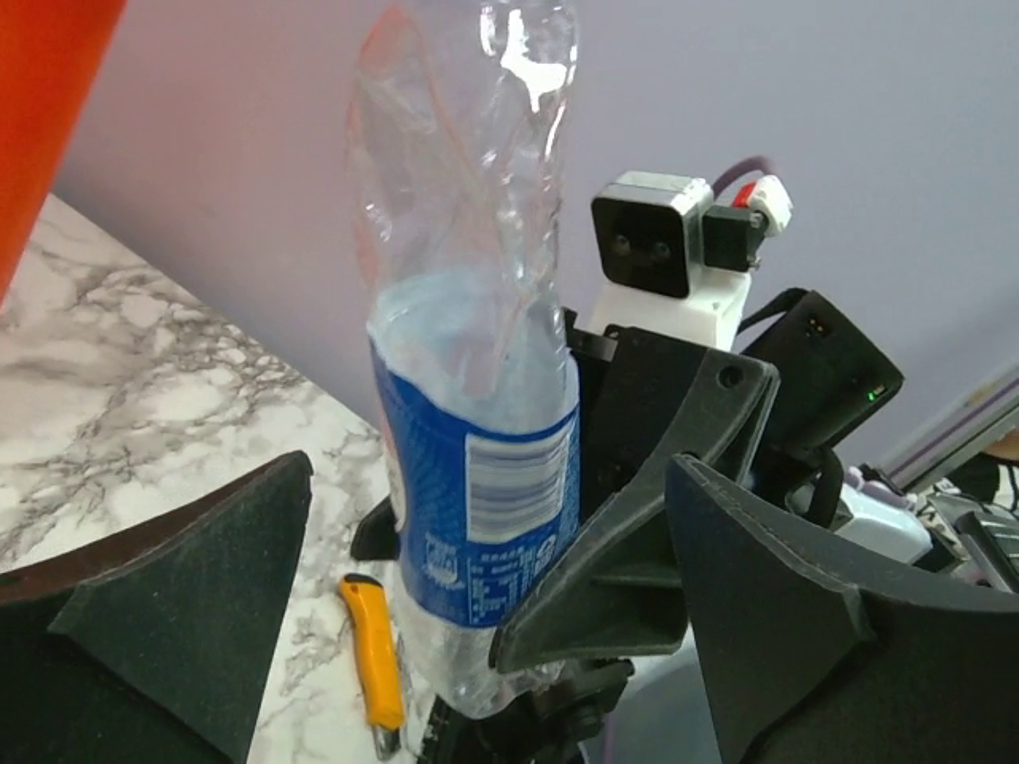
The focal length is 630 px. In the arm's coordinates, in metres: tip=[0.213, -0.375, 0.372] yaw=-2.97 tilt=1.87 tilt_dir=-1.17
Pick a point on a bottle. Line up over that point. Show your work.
Bottle: at (454, 112)
Where the gripper would land: (411, 555)
Gap right in the image ≈ -0.049 m (as if seen from straight overhead; perspective puts the point's pixel right of the landing spot)
Gap up in the image ≈ 0.002 m
Image right, in the arm's axes = (cos(yaw), sin(yaw)) = (cos(-2.97), sin(-2.97)) = (-0.985, -0.171)
Image up, in the arm's axes = (-sin(yaw), cos(yaw)) = (0.171, -0.985)
Move = gap right × image right + gap up × image up = -0.049 × (-0.985, -0.171) + 0.002 × (0.171, -0.985) = (0.049, 0.006) m
New position = tip + move = (0.213, -0.375) + (0.049, 0.006) = (0.262, -0.369) m
Length of the move = √(0.049² + 0.006²) = 0.049 m
Lined up already (within 0.02 m)? 0.049 ≥ 0.02, so no
